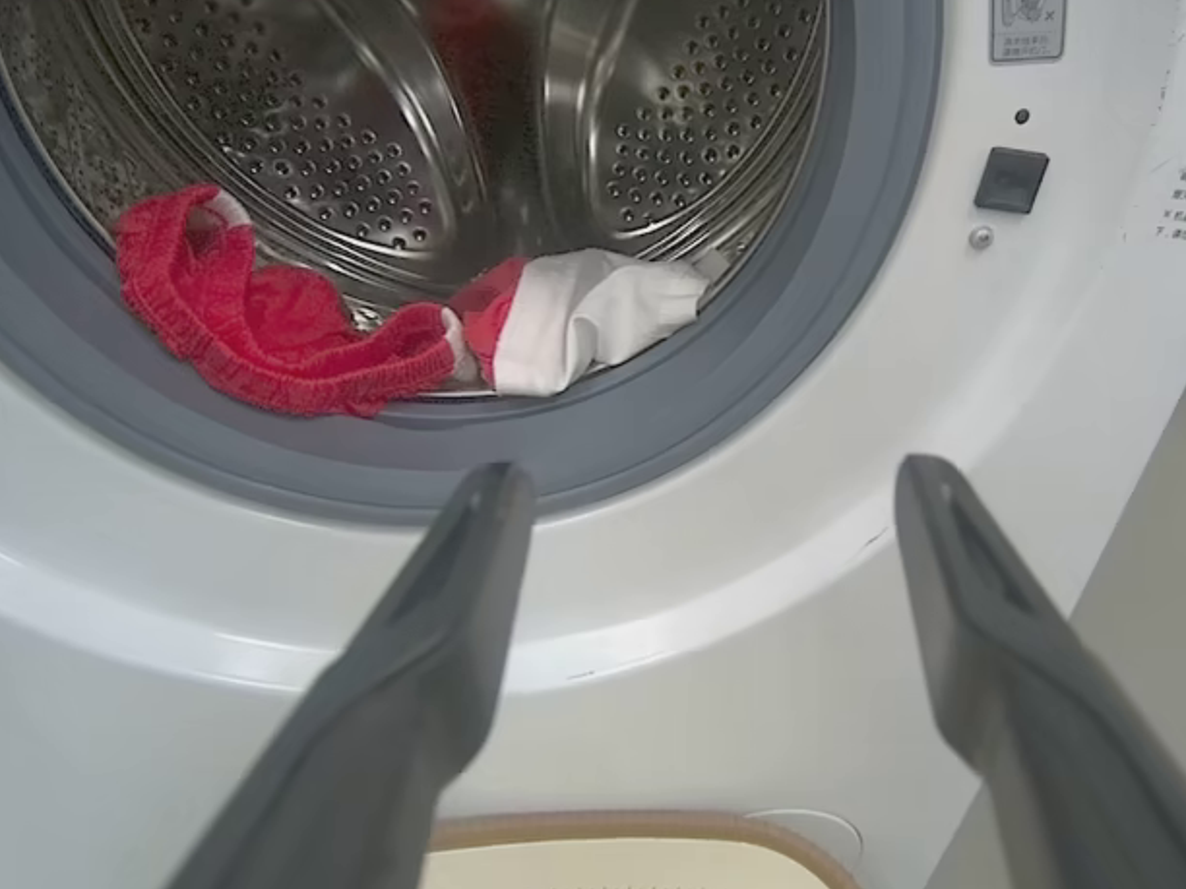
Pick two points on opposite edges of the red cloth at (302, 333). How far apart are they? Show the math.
True span: about 13.3 cm
Opposite edges: (117, 235), (416, 394)
Span in pixels = sqrt((416 - 117)^2 + (394 - 235)^2) = 339 px
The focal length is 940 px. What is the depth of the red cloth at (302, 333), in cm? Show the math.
Distance from the camera = focal length * true span / span in pixels = 940 * 13.3 / 339 = 36.9 cm
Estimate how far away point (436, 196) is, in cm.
66.6
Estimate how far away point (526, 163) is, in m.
0.654
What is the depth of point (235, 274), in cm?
39.5
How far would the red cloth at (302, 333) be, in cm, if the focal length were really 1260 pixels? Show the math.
Distance from the camera = focal length * true span / span in pixels = 1260 * 13.3 / 339 = 49.4 cm
